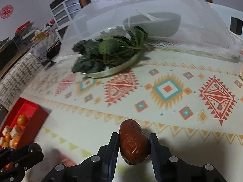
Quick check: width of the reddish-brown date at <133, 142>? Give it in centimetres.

2.7 centimetres

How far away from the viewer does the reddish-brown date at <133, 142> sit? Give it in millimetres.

101 millimetres

